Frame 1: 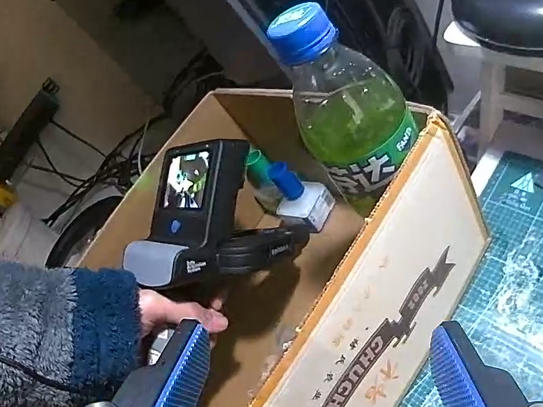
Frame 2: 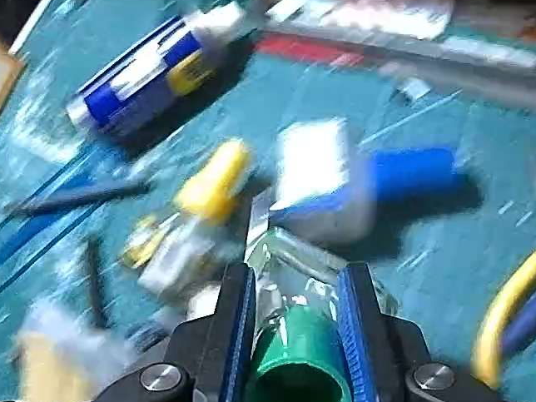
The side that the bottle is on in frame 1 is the right.
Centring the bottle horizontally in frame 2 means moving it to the right.
